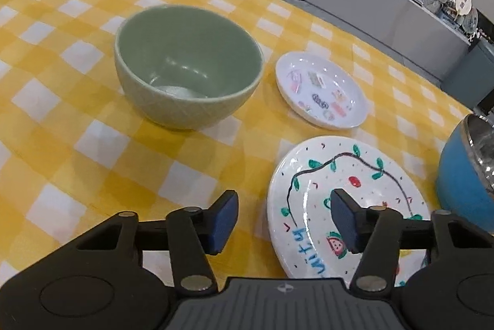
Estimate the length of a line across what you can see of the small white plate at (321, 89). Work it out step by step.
Real size ≈ 9.2 cm
Opposite edges: (279, 58), (360, 124)
Size in pixels = √((360 - 279)² + (124 - 58)²) = 104 px
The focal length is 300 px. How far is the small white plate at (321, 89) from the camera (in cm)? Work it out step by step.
Distance from the camera = focal length × real size / size in pixels = 300 × 9.2 / 104 = 26.5 cm
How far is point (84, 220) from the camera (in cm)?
12.3
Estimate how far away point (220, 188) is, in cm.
17.2
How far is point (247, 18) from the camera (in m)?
0.31
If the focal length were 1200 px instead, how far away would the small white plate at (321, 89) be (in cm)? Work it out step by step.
Distance from the camera = focal length × real size / size in pixels = 1200 × 9.2 / 104 = 106.2 cm
